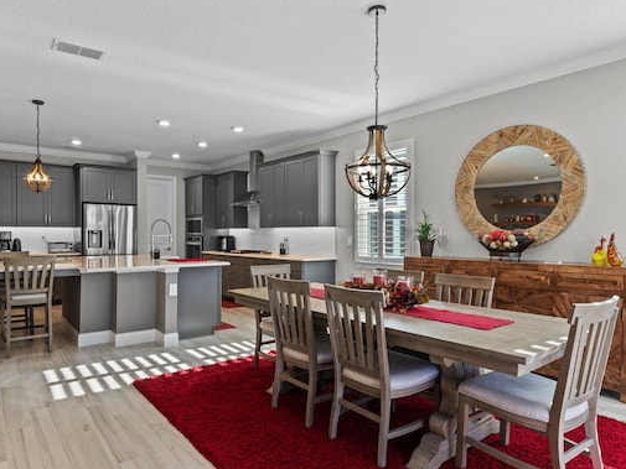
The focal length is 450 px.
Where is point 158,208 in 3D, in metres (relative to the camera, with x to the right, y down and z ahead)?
(-3.21, -0.54, 9.10)

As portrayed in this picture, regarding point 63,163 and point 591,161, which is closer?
point 591,161

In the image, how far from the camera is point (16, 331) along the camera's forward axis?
5.21 m

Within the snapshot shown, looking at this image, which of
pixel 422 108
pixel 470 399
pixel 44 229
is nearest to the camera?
pixel 470 399

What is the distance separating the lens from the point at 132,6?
9.51 ft

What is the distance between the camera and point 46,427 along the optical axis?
2727mm

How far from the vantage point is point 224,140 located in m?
7.10

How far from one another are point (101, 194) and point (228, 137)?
2668 mm

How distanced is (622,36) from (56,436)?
15.9 ft

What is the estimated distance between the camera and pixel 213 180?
28.8ft

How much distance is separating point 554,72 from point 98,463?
182 inches

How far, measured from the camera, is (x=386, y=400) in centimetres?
236

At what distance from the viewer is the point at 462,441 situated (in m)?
2.33

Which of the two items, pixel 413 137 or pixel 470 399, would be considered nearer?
pixel 470 399

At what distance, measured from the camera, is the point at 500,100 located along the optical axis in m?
4.59

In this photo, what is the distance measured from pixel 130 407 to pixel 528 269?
130 inches

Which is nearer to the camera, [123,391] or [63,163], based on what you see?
[123,391]

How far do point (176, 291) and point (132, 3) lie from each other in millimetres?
2951

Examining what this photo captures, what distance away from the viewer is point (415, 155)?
537 cm

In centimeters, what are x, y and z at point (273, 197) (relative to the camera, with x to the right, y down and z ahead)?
(-65, -60, 724)

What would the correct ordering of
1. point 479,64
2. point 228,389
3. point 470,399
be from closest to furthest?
point 470,399 < point 228,389 < point 479,64

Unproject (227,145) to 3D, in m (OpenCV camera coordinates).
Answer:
(-1.45, -1.50, 7.49)

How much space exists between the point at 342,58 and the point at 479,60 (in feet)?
3.87
